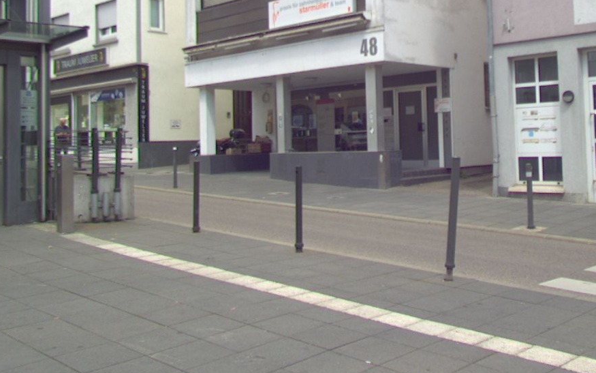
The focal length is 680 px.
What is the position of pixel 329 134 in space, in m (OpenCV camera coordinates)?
(0.96, -1.52, 20.52)

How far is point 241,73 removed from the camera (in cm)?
1894

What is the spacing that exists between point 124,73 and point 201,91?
406 cm

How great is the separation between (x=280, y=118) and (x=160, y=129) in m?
6.93

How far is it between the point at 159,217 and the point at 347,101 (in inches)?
588

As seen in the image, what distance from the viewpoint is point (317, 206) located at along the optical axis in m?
12.8

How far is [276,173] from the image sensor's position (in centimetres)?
1804

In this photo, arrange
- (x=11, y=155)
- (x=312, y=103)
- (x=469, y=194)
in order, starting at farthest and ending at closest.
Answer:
1. (x=312, y=103)
2. (x=469, y=194)
3. (x=11, y=155)

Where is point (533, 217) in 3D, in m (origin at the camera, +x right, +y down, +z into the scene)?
(3.77, 0.49, 10.70)

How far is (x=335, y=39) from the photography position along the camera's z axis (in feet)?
53.2

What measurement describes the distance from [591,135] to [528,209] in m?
2.02

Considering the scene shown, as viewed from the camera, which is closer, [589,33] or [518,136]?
[589,33]

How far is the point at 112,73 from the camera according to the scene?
946 inches

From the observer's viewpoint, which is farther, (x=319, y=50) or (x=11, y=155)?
(x=319, y=50)

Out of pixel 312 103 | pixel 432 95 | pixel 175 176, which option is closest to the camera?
pixel 432 95

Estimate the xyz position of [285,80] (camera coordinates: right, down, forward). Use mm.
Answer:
(-333, -2765, 18090)

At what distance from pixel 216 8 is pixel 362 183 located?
7307 millimetres

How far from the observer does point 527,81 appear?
1317 centimetres

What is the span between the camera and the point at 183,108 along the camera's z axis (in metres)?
24.3

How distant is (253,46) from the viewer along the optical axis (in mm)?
18646

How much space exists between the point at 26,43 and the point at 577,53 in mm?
9118

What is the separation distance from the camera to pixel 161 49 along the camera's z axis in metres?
23.6

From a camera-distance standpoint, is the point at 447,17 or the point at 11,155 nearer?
the point at 11,155
